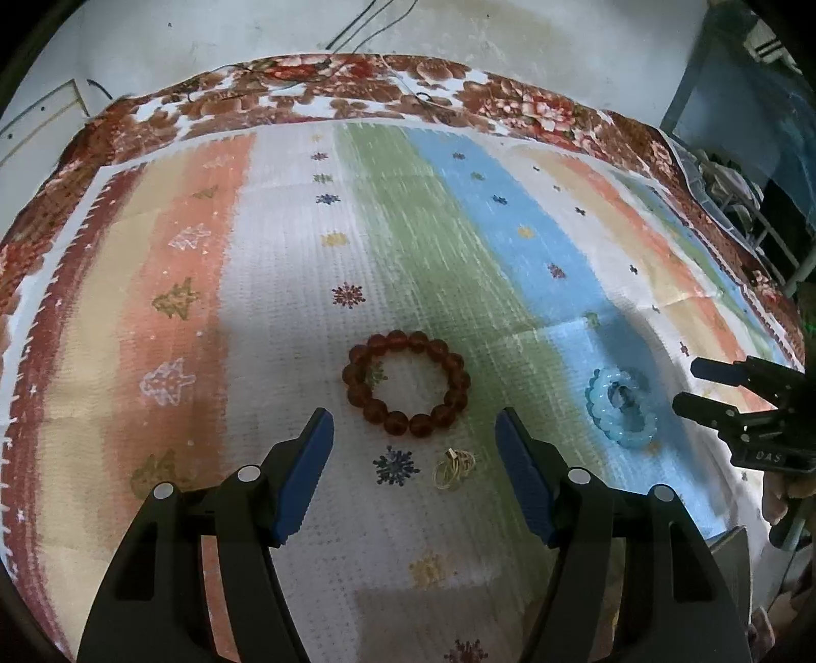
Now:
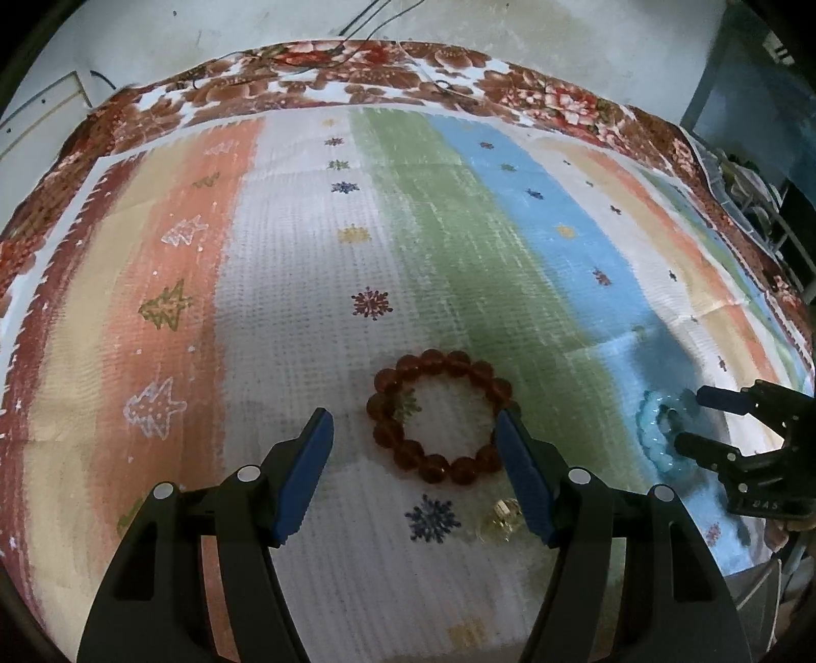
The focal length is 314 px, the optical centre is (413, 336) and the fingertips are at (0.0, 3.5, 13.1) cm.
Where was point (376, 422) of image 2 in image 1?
[349, 386]
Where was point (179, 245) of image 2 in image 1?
[185, 249]
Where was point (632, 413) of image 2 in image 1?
[581, 388]
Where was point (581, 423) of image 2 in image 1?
[528, 393]
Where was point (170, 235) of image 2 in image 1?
[177, 240]
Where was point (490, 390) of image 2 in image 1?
[445, 363]
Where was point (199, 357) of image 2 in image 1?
[205, 340]
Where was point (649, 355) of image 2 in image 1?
[601, 338]
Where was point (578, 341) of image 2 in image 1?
[527, 325]
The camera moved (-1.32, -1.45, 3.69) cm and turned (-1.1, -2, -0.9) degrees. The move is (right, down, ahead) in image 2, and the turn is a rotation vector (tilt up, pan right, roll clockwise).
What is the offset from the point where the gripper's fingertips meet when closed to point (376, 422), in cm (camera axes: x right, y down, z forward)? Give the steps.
Match in image 1: (349, 386)
Lens distortion: small
Corrected for the turn = (349, 386) rotated by (1.1, 2, 0.9) degrees = (360, 379)
Shift in y = 379 - 422 = -43 px
Pixels from centre = 379 - 336 = 43 px
Depth = (focal length · move down - pixels from centre · move ahead) / shift = (314 · (-1.45) - 43 · 3.69) / (-43) = (-455.3 - 158.67) / (-43) = -613.97 / (-43) = 14.3 cm
Right of the camera ≈ -1.7 cm
Down from the camera ≈ 4.1 cm
Offset = (right, down, depth) - fingertips = (-1.7, 4.1, 14.3) - (0.0, 3.5, 13.1) = (-1.7, 0.6, 1.2) cm
Between the fingers? maybe
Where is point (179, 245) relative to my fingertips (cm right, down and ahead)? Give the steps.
Match in image 1: (185, 249)
Lens distortion: too large to triangulate
Depth by eye ≈ 17.8 cm
Right of the camera ≈ -17.5 cm
Down from the camera ≈ -6.8 cm
Offset = (right, down, depth) - fingertips = (-17.5, -6.8, 17.8) - (0.0, 3.5, 13.1) = (-17.5, -10.3, 4.7) cm
Between the fingers? no
